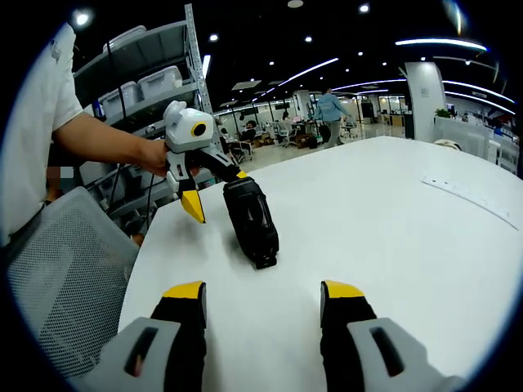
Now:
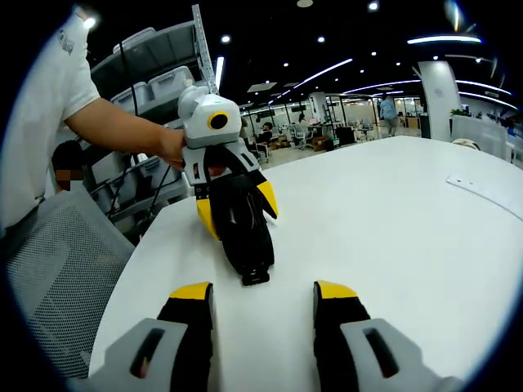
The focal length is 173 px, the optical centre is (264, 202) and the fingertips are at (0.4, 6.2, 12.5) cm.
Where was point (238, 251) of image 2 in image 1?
[250, 244]
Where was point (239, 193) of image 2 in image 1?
[244, 197]
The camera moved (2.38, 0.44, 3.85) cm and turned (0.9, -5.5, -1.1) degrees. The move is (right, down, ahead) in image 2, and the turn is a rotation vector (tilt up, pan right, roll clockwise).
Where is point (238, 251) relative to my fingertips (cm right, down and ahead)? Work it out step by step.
In image 1: (250, 244)
Lens distortion: small
Corrected for the turn = (250, 244) rotated by (-0.9, 5.5, 1.1) degrees = (266, 247)
Disparity in x = 266 - 238 = 28 px
Pixels from centre = 266 - 264 = 2 px
Depth = (focal length * move right - pixels from centre * move ahead) / disparity = (173 * 2.38 - 2 * 3.85) / 28 = (411.74 - 7.7) / 28 = 404.04 / 28 = 14.4 cm
Right of the camera = (x - centre x) * depth / focal length = (238 - 264) * 14.4 / 173 = -2.2 cm
Down from the camera = (y - centre y) * depth / focal length = (251 - 202) * 14.4 / 173 = 4.1 cm
Offset = (right, down, depth) - fingertips = (-2.2, 4.1, 14.4) - (0.4, 6.2, 12.5) = (-2.6, -2.1, 1.9) cm
Between the fingers? no
